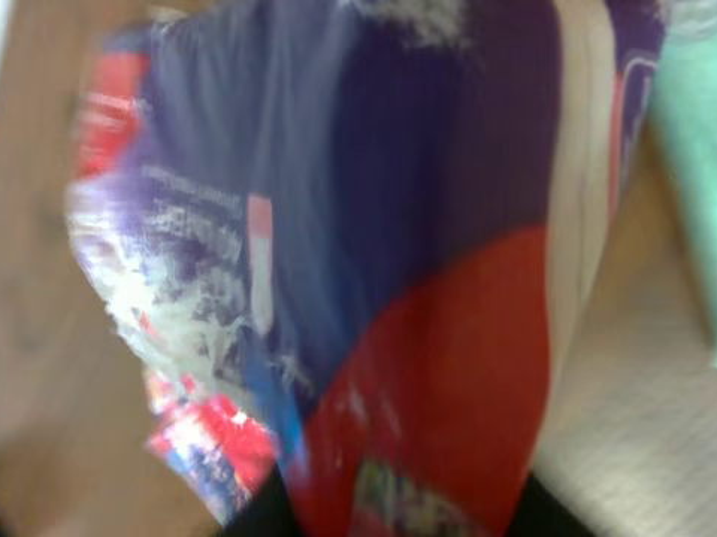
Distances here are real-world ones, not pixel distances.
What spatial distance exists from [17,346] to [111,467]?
10.6 cm

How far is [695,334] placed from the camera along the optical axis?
5.77 inches

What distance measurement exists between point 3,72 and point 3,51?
0.011 meters

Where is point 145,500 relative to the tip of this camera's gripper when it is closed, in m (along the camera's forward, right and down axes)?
(0.209, -0.136, 0.109)

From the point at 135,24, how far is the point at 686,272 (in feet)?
0.825

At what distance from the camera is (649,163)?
14.3 centimetres

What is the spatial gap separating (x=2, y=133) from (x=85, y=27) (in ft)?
0.325

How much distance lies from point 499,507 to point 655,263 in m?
0.122

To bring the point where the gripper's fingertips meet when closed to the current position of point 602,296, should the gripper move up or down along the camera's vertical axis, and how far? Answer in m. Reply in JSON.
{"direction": "up", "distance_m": 0.025}

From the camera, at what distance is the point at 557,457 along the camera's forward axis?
6.94 inches

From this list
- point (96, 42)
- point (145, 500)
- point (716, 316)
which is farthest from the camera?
point (145, 500)

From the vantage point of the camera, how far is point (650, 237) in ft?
0.483

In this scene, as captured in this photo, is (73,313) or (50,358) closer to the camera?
(73,313)

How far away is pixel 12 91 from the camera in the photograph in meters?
0.284

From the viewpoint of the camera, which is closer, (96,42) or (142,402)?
(96,42)

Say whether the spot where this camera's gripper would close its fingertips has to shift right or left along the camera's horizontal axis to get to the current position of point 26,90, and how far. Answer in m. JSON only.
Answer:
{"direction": "left", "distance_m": 0.190}

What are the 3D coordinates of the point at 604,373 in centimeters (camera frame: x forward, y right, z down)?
(16.2, 8.5, 3.6)

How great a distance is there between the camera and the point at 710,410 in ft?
0.488

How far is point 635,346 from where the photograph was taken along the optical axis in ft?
0.511

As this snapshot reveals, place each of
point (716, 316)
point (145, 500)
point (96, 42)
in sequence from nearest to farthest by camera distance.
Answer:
point (716, 316), point (96, 42), point (145, 500)

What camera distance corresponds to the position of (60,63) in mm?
260

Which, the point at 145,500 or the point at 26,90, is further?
the point at 145,500

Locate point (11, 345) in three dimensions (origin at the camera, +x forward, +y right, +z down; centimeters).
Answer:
(34.1, -23.6, 5.2)

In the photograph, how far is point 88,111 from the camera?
25.4cm

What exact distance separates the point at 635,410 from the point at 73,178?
0.960ft

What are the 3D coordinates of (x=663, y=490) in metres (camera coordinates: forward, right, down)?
(0.160, 0.105, 0.077)

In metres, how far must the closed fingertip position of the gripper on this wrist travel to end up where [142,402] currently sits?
0.234
